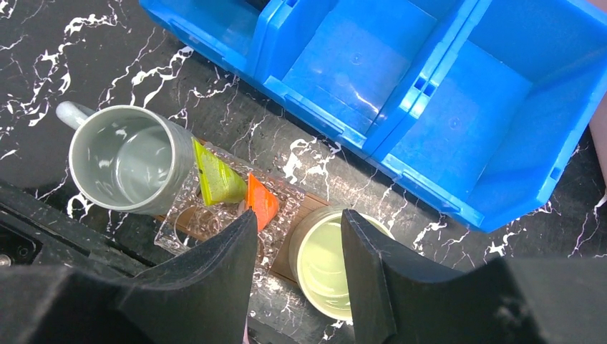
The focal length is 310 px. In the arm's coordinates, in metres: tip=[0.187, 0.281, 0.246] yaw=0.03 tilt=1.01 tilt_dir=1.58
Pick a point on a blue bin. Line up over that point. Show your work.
Blue bin: pixel (454, 86)
Going straight down, the gripper lands at: (289, 214)
Error right in the image ~ 0.215 m
Error up in the image ~ 0.166 m
Image right, in the arm's axes = (cos(yaw), sin(yaw)) = (cos(0.03), sin(0.03)) = (1.000, 0.030)
Image up, in the arm's axes = (-sin(yaw), cos(yaw)) = (-0.030, 1.000)
Move = error right * image right + error up * image up = 0.215 * (1.000, 0.030) + 0.166 * (-0.030, 1.000) = (0.210, 0.172) m
New position = tip + move = (0.187, 0.281) + (0.210, 0.172) = (0.397, 0.453) m
Distance to move = sqrt(0.210**2 + 0.172**2) = 0.271 m
Lined up already (within 0.02 m)? 0.271 >= 0.02, so no
